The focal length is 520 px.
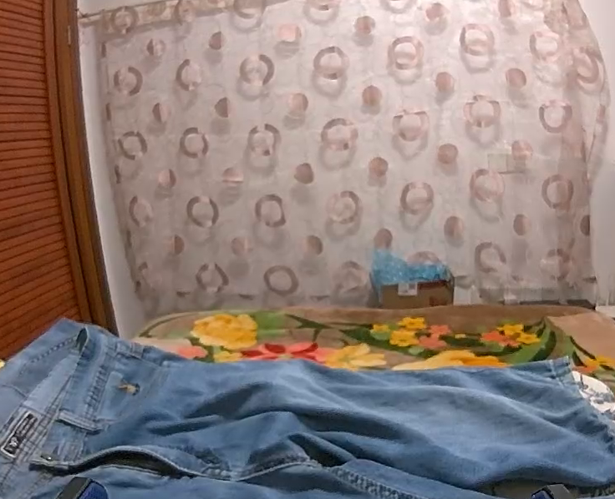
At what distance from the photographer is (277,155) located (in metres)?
2.28

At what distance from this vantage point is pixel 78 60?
7.600 feet

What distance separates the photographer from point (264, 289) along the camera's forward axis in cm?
239.1

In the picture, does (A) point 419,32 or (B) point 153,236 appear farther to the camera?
(B) point 153,236

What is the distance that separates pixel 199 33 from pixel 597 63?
178.8cm

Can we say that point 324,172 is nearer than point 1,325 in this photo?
No

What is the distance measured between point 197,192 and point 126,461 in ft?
6.76

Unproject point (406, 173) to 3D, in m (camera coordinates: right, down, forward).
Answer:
(0.425, -0.339, 2.207)

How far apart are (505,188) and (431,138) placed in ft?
1.26

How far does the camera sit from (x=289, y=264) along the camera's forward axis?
92.66 inches

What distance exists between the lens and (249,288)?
2.41 meters

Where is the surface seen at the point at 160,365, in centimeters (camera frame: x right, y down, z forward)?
(-16.5, 12.7, 55.3)

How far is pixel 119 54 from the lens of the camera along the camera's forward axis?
231.0 centimetres

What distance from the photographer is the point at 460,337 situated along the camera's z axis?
1.36 metres

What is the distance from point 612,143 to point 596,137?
102mm

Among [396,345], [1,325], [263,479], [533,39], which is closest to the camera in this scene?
[263,479]

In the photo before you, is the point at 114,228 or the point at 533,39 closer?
the point at 533,39

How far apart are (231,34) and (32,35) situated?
1.10 metres

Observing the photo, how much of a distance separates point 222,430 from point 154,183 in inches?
83.99

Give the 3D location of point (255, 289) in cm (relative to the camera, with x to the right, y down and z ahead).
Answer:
(-24.4, 18.7, 240.1)

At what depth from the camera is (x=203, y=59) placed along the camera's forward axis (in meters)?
2.25

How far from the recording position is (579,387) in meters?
0.46

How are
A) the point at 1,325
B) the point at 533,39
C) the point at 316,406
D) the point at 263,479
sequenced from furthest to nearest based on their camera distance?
1. the point at 533,39
2. the point at 1,325
3. the point at 316,406
4. the point at 263,479
